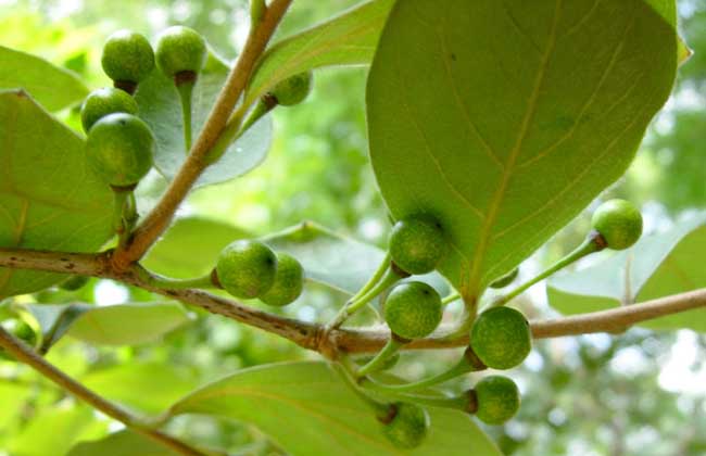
Q1. Estimate how far the green leaf at x=337, y=256 lies from the cluster of green berries at x=260, y=273 in the physical scene.
(A) 2.3 inches
(B) 4.0 inches
A1. A

Q2. How long would the cluster of green berries at x=260, y=273 be if I held it up to a ruler? In inches, please.
A2. 0.4 inches.

Q3. How far into the scene is the green leaf at x=337, y=256, counting from the camera?
(A) 8.4 inches
(B) 5.6 inches
(C) 3.7 inches
A3. A

